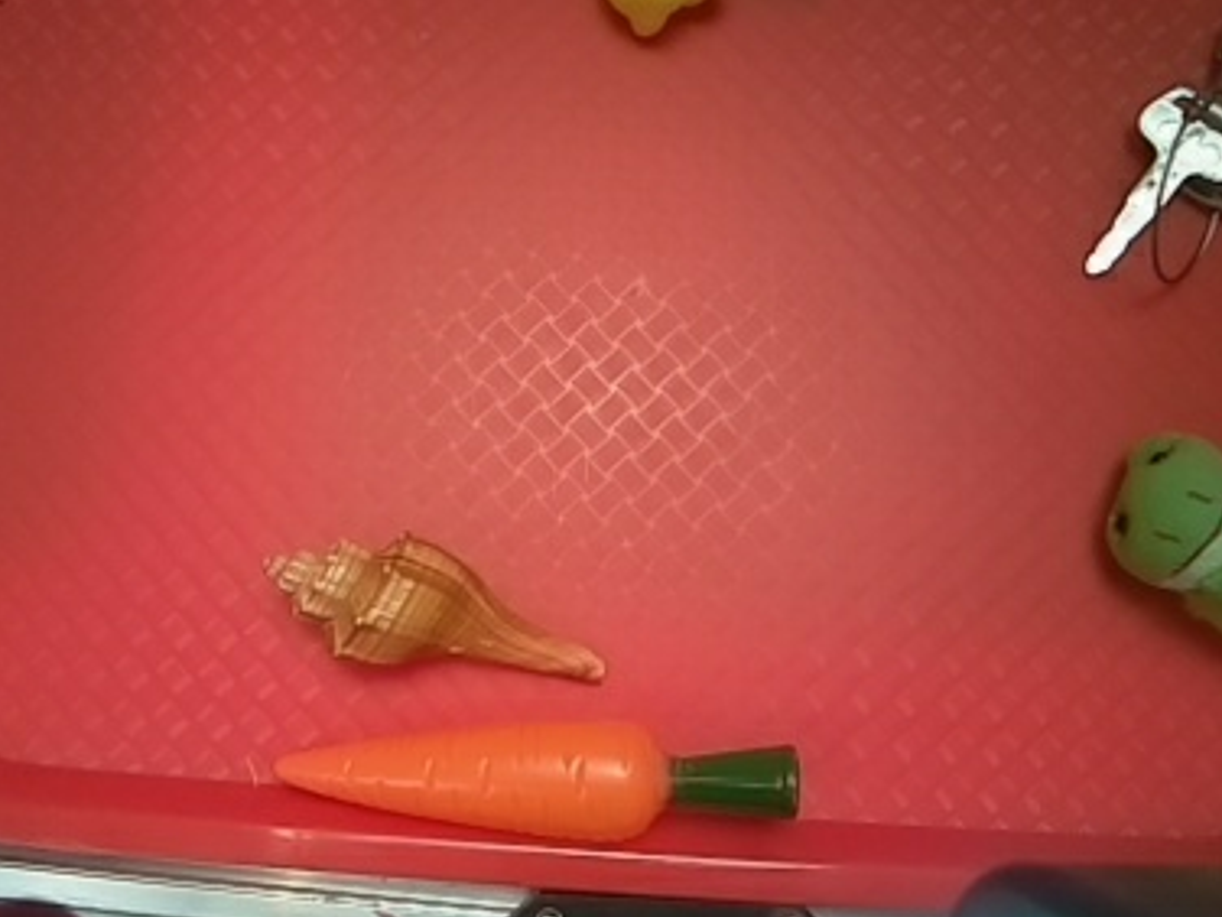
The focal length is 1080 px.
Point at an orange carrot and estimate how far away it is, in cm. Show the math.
Pixel: (518, 775)
Edges: (284, 782), (797, 782)
Span in pixels = 797 - 284 = 513 px
Actual span ≈ 12.6 cm
Depth = focal length * actual span / span in pixels = 1080 * 12.6 / 513 = 26.5 cm
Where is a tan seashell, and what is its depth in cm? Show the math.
Pixel: (420, 612)
Edges: (433, 658), (440, 551)
Span in pixels = sqrt((440 - 433)^2 + (658 - 551)^2) = 107 px
Actual span ≈ 2.7 cm
Depth = focal length * actual span / span in pixels = 1080 * 2.7 / 107 = 27.3 cm
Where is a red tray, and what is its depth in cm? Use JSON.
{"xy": [485, 245], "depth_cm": 28.7}
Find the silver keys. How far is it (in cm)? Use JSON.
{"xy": [1194, 160], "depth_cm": 27.4}
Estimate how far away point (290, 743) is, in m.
0.279
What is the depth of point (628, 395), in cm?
28.2
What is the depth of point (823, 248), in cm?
28.4
